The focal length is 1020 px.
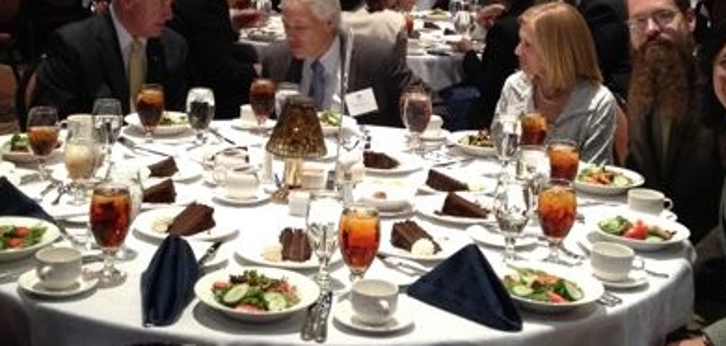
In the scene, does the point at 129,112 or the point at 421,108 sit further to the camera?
the point at 129,112

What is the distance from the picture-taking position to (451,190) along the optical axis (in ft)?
8.97

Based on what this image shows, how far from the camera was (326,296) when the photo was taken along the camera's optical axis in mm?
1951

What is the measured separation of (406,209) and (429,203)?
4.5 inches

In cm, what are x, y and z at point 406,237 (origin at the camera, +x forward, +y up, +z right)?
(227, -14, 10)

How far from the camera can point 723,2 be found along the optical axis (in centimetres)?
677

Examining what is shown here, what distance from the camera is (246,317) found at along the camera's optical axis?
183 centimetres

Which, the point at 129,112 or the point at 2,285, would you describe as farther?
the point at 129,112

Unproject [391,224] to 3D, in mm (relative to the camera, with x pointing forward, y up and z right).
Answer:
(2459, -122, 68)

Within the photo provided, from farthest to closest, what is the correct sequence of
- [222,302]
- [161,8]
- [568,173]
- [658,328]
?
[161,8]
[568,173]
[658,328]
[222,302]

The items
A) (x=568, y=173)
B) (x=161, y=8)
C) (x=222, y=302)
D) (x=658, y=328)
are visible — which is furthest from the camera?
(x=161, y=8)

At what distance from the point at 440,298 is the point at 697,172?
1.52 m

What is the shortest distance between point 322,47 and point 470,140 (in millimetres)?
920

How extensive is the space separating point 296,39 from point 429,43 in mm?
1941

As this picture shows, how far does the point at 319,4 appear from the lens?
383 centimetres

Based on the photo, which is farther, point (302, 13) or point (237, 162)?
point (302, 13)

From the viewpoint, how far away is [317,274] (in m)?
2.10

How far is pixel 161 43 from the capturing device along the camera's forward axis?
158 inches

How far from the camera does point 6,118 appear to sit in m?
6.64

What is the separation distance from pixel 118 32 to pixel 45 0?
400 centimetres

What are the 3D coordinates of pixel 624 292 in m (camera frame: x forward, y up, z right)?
(2.14, -0.25, 0.53)

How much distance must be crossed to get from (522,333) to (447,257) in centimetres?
31

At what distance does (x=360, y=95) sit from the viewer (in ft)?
11.5
